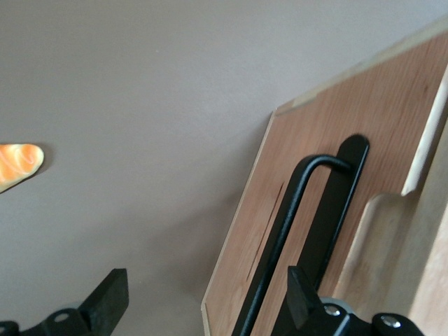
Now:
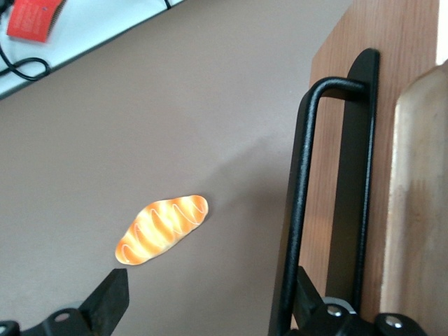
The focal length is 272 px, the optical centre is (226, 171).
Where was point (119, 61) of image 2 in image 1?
out of view
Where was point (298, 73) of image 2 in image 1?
[168, 30]
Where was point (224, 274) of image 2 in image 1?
[56, 225]
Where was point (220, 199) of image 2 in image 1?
[60, 151]
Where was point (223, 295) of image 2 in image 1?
[53, 243]
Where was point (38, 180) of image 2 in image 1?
out of view
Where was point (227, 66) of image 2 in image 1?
[87, 8]
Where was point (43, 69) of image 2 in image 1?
out of view
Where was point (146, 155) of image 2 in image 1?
out of view
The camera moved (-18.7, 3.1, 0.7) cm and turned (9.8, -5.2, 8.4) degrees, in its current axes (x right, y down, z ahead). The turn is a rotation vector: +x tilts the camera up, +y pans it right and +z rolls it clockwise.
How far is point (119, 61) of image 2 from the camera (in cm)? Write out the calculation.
In image 1: out of view, so can't triangulate
Estimated depth ≈ 40.8 cm
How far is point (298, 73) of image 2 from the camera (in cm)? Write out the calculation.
In image 1: (168, 30)
Lens distortion: small
Corrected for the turn = (168, 30) rotated by (-9.8, 5.2, -8.4) degrees = (181, 94)
Parallax in x = 181 - 298 = -117 px
Pixels from centre = 181 - 226 = -45 px
Depth = (focal length * move right - pixels from centre * move ahead) / parallax = (272 * (-18.7) - (-45) * 0.7) / (-117) = (-5086.4 - (-31.5)) / (-117) = -5054.9 / (-117) = 43.2 cm
